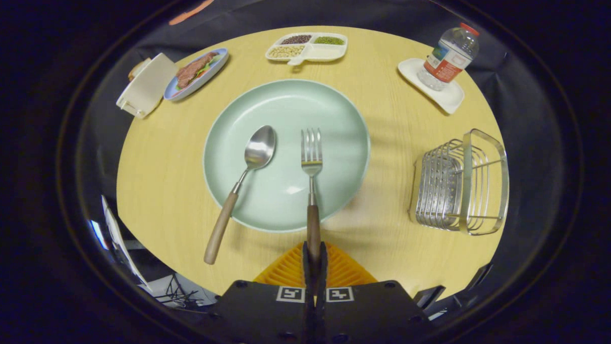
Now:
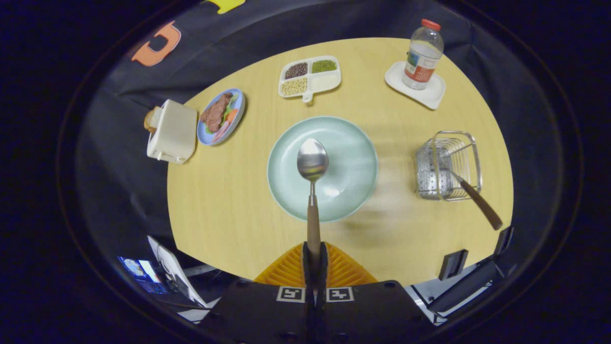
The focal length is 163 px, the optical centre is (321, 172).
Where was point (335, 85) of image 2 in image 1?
[334, 57]
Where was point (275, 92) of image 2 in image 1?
[262, 55]
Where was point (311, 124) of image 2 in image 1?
[286, 88]
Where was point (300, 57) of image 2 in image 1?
[308, 30]
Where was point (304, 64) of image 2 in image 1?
[308, 36]
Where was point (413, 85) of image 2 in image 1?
[430, 83]
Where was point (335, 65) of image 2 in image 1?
[342, 43]
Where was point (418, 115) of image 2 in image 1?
[428, 114]
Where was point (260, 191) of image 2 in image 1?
[194, 166]
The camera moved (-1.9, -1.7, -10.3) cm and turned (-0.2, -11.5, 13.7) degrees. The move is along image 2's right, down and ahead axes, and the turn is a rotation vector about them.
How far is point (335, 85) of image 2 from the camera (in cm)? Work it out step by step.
In image 1: (334, 57)
Lens distortion: too large to triangulate
Depth ≈ 31.5 cm
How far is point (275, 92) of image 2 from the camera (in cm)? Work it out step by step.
In image 1: (262, 55)
Lens distortion: too large to triangulate
Depth ≈ 37.6 cm
